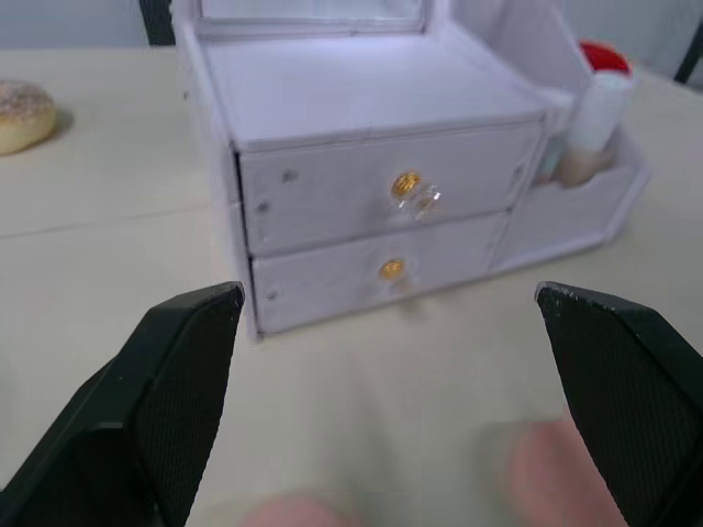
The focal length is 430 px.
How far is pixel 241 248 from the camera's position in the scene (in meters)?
0.21

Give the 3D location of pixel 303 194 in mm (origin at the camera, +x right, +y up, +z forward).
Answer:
(-21, 29, 192)

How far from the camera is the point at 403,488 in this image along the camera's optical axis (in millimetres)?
190

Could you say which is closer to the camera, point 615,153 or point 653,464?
point 653,464

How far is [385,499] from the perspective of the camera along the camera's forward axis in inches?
7.33

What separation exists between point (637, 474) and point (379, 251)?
0.566 ft

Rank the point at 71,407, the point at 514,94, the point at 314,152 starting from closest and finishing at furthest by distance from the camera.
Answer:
the point at 71,407, the point at 314,152, the point at 514,94

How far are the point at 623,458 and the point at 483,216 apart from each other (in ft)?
0.62

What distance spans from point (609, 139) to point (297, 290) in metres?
0.23

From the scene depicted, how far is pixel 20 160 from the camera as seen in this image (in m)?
0.36

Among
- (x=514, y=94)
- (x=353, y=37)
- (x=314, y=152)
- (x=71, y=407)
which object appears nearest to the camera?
(x=71, y=407)

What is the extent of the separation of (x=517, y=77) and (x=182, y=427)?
249mm

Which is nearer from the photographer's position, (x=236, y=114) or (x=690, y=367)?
(x=690, y=367)

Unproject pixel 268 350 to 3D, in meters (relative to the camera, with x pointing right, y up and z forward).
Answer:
(-0.046, -0.051, 0.243)

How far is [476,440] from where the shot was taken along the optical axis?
0.21 metres

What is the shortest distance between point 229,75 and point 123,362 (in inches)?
8.01

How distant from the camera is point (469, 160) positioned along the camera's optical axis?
215 millimetres

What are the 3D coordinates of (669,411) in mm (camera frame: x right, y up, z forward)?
(45, -21, 60)

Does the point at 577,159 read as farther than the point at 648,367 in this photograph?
Yes

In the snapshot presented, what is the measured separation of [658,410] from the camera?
62 millimetres

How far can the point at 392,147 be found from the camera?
0.636 ft

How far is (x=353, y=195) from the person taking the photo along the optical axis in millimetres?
202

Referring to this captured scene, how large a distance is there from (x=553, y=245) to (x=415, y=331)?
12.6 cm
